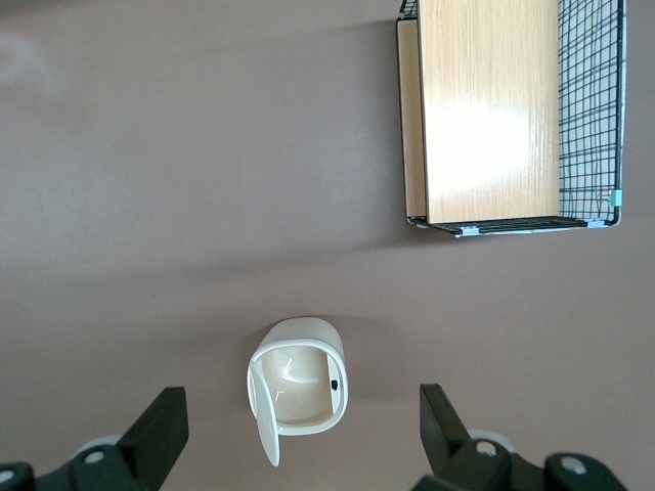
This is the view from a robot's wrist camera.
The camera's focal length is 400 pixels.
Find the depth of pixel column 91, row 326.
roughly 65.8 cm

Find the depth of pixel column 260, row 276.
roughly 64.3 cm

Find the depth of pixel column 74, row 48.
roughly 60.6 cm

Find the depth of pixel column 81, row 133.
roughly 62.0 cm

